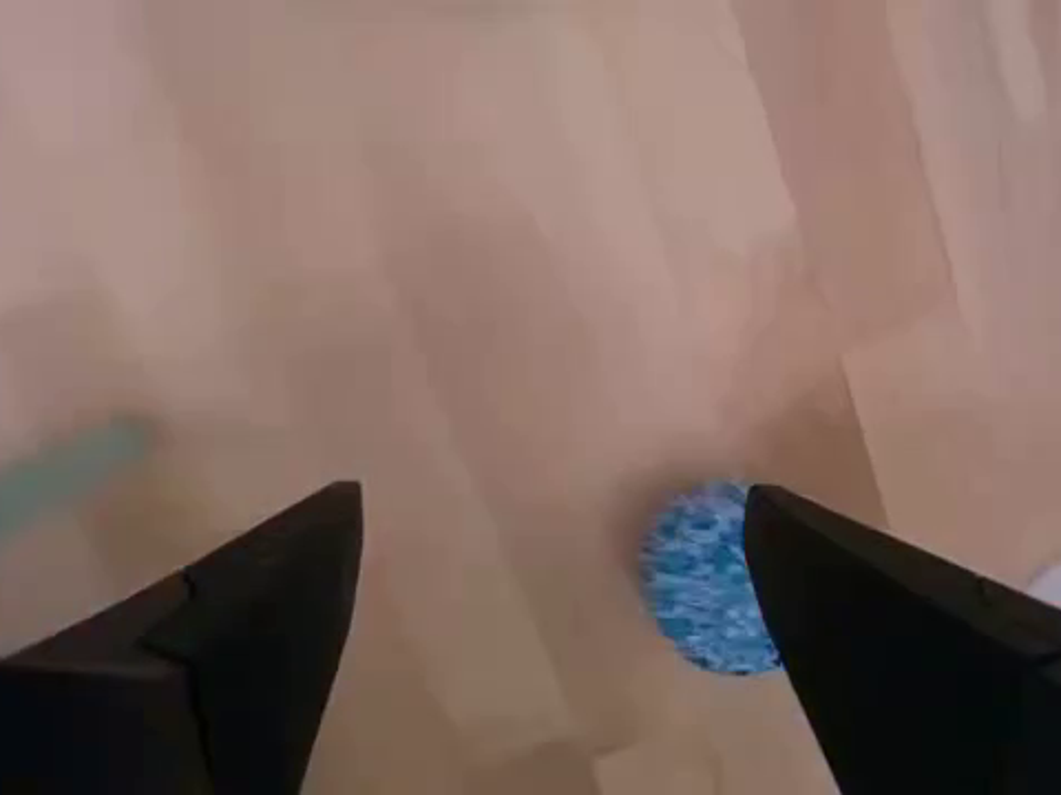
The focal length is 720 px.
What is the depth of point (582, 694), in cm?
28.1
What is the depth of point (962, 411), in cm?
26.5
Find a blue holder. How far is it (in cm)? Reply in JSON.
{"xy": [708, 579], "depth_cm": 23.3}
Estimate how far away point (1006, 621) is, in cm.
6.5
